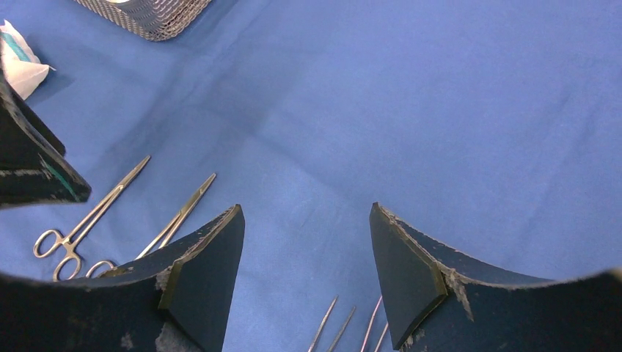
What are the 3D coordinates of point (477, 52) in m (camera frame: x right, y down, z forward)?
(0.154, -0.114, 0.288)

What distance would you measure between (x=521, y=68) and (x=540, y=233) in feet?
0.478

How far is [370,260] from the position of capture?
0.789 ft

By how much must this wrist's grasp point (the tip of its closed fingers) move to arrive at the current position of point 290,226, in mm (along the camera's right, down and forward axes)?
(-14, 23, 108)

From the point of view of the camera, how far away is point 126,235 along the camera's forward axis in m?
0.274

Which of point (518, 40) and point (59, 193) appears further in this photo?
point (518, 40)

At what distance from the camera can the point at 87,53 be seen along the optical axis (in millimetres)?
353

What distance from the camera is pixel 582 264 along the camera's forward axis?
0.722 ft

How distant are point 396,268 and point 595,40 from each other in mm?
317

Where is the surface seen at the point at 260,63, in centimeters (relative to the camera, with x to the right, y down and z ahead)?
(-5.0, -11.4, 31.7)

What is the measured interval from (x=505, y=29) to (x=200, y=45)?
30.1 centimetres

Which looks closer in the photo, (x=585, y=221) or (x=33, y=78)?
(x=585, y=221)

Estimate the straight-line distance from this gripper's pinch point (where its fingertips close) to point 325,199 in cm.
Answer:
11.2

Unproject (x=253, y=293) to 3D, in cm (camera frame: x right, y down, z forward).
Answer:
(-4.3, 9.0, 24.4)

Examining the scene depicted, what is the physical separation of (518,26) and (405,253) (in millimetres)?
305

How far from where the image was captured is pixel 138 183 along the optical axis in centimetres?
29.0

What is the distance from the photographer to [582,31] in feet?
0.921

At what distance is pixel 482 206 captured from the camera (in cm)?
24.2

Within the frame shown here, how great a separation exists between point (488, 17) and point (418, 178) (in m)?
0.180

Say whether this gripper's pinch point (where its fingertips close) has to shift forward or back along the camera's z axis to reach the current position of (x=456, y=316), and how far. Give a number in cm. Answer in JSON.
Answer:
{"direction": "back", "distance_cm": 8.7}

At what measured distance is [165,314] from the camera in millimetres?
68

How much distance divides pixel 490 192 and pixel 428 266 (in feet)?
0.658

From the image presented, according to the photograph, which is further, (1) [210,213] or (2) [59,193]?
(1) [210,213]

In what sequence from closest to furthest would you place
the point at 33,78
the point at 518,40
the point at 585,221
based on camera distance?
the point at 585,221
the point at 518,40
the point at 33,78

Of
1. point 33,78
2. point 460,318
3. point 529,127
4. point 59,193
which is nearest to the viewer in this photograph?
point 460,318

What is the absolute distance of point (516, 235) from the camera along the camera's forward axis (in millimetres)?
232

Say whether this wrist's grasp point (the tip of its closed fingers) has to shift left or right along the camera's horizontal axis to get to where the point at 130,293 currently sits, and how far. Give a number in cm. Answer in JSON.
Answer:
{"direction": "left", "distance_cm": 3.0}
